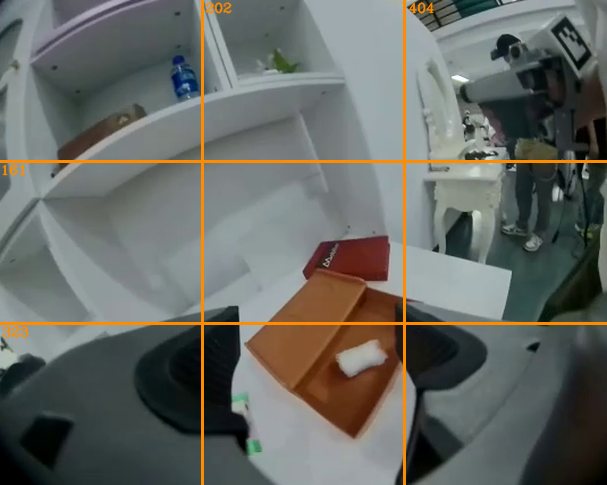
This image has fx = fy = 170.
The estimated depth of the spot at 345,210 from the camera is 63.7cm.
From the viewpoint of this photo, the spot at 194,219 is 48.3cm away.
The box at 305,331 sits 30.5cm from the camera.
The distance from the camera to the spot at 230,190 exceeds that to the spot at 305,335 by 21.5cm.
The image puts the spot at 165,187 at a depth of 41.9cm.
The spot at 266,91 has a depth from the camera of 26.9cm.
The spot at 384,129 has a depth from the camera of 68.9cm.
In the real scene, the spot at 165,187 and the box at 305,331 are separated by 53.3cm, point to point.
